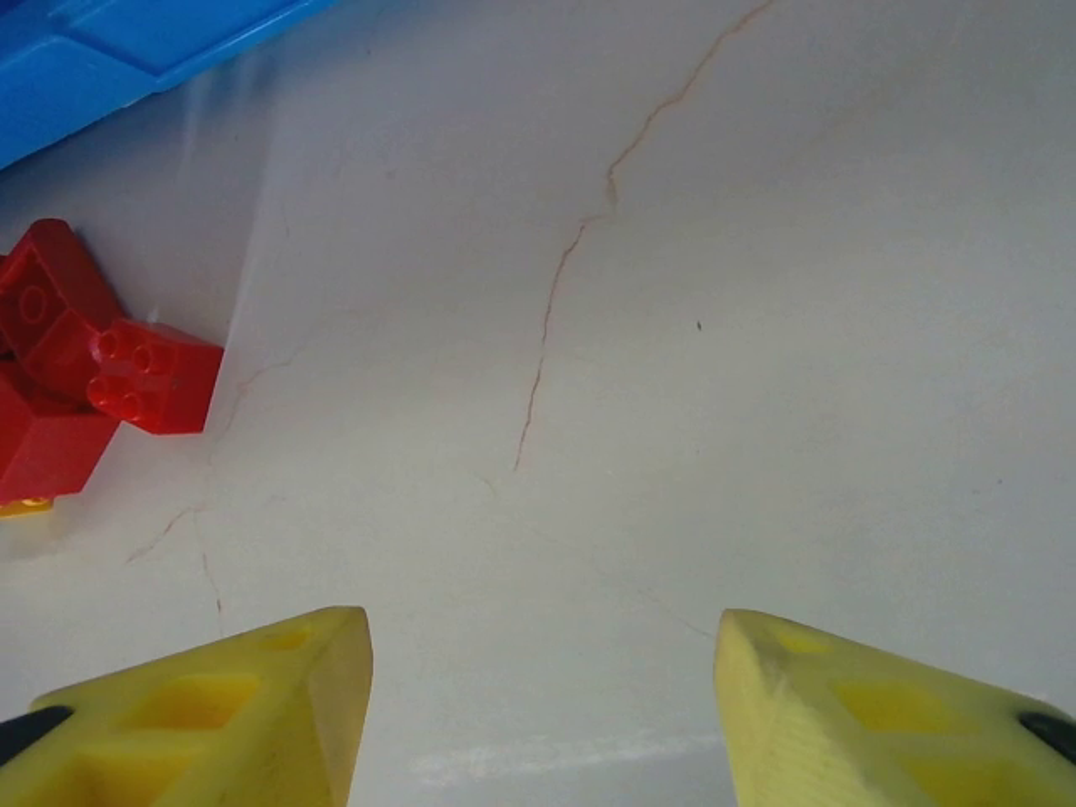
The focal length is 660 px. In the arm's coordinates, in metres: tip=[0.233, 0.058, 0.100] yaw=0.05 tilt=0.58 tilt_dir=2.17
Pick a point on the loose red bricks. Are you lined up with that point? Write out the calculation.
Loose red bricks: at (84, 362)
Going straight down, the gripper lands at: (649, 534)
Offset right in the image ~ -0.193 m
Offset up in the image ~ 0.050 m
Image right, in the arm's axes = (cos(yaw), sin(yaw)) = (cos(0.05), sin(0.05)) = (0.999, 0.050)
Image up, in the arm's axes = (-sin(yaw), cos(yaw)) = (-0.050, 0.999)
Move = offset right * image right + offset up * image up = -0.193 * (0.999, 0.050) + 0.050 * (-0.050, 0.999) = (-0.195, 0.040) m
New position = tip + move = (0.233, 0.058) + (-0.195, 0.040) = (0.038, 0.098) m
Distance to move = sqrt((-0.195)**2 + 0.040**2) = 0.199 m
Lined up (within 0.02 m)? 0.199 >= 0.02, so no
